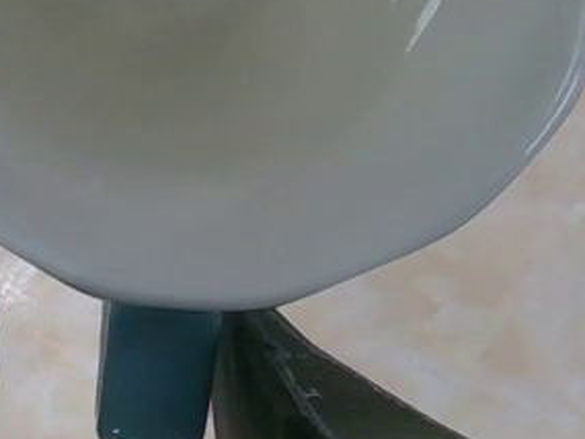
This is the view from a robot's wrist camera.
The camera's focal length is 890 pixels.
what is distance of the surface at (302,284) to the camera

Its depth is about 3.8 inches.

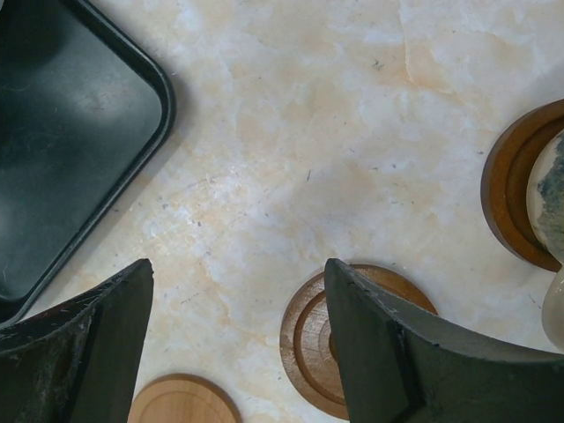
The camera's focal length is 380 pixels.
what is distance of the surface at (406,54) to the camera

Its depth is about 10.0 inches.

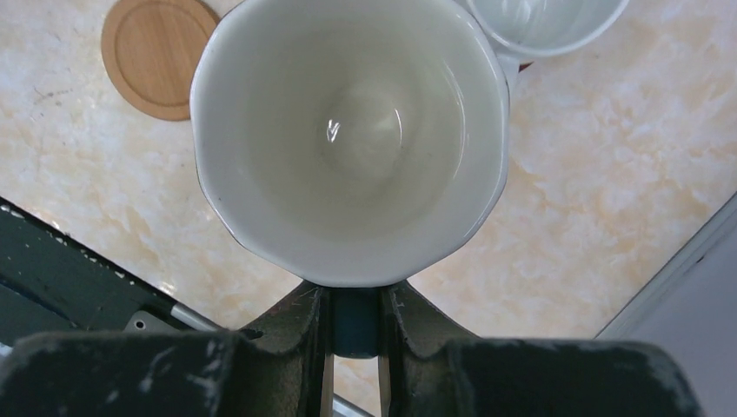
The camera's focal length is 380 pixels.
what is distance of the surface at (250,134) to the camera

Its depth is about 4.2 inches.

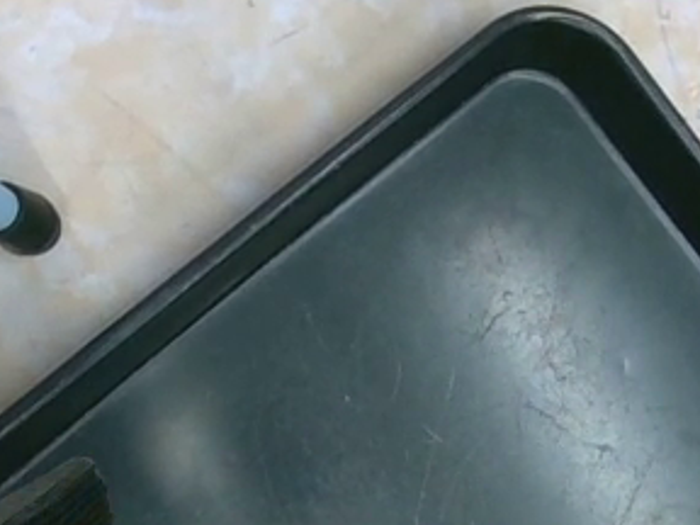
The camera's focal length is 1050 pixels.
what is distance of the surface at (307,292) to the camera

Its depth is about 14.0 inches.

